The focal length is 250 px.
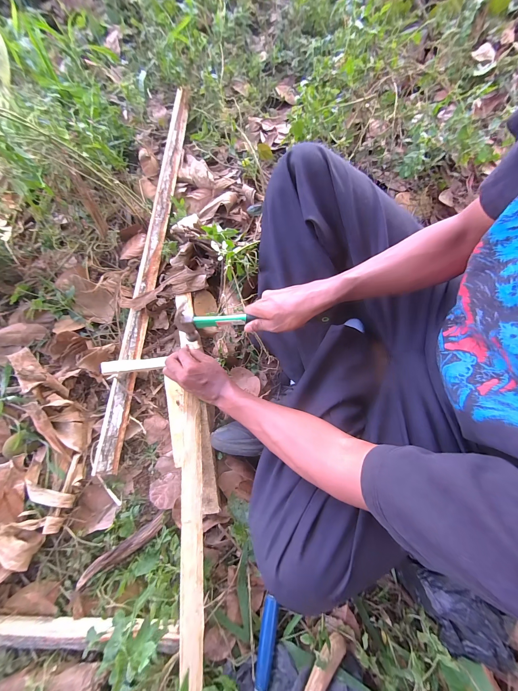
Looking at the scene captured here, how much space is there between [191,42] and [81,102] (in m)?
0.38

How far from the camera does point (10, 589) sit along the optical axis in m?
0.43

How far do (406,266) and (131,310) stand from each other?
20.88 inches

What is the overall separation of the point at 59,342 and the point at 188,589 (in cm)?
51.9

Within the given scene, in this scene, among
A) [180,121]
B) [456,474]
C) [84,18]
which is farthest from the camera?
[84,18]

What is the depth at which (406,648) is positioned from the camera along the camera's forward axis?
0.38m

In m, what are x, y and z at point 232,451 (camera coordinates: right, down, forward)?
(-0.045, 0.182, 0.436)

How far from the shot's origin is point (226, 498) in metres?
0.48

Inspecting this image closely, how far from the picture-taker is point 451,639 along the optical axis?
1.091 ft

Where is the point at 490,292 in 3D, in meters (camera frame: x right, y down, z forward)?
(0.239, -0.055, 0.261)

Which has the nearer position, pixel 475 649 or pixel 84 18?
pixel 475 649

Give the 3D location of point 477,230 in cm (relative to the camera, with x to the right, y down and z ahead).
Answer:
(26.8, -14.1, 31.1)

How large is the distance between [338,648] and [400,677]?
0.295 ft

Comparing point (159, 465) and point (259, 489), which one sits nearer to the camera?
point (259, 489)

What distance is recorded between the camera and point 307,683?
375mm

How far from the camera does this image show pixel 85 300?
0.58 m

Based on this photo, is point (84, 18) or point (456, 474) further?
point (84, 18)

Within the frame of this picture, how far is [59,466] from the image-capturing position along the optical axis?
485 millimetres

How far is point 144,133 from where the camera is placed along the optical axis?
743mm

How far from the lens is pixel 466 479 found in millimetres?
195

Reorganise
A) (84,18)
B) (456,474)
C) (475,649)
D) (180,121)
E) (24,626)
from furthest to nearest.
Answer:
(84,18)
(180,121)
(24,626)
(475,649)
(456,474)

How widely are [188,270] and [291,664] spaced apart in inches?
28.19

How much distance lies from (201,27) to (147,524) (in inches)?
55.92
